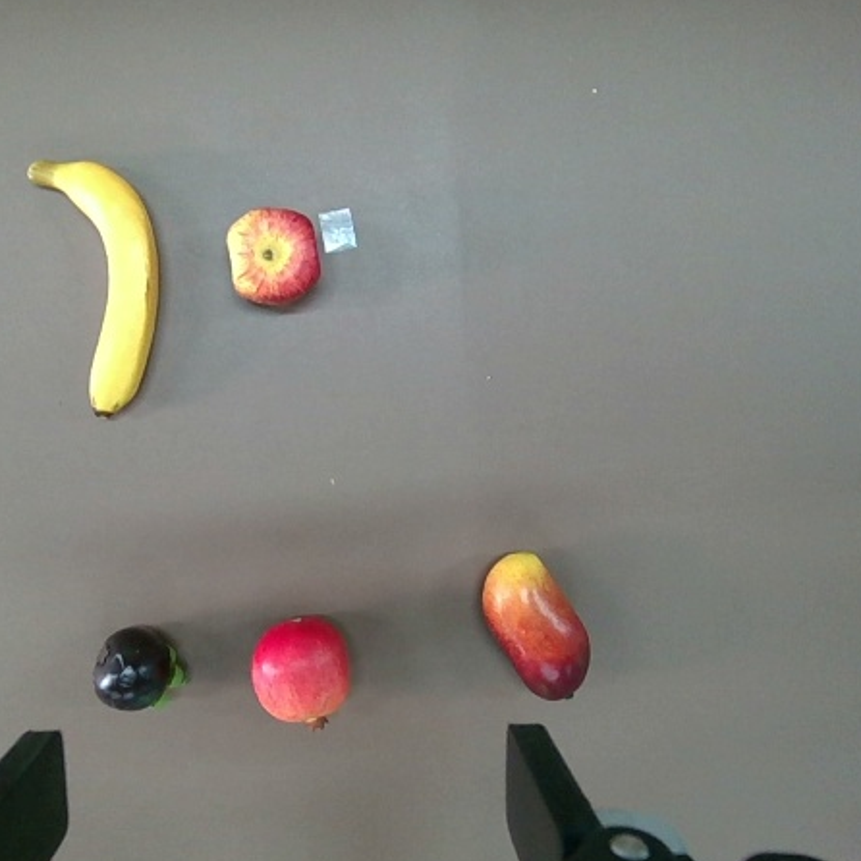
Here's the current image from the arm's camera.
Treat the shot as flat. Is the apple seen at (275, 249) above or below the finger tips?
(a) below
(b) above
(b) above
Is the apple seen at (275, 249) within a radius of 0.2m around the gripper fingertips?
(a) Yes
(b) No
(b) No
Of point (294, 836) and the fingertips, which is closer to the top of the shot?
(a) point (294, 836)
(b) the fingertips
(b) the fingertips
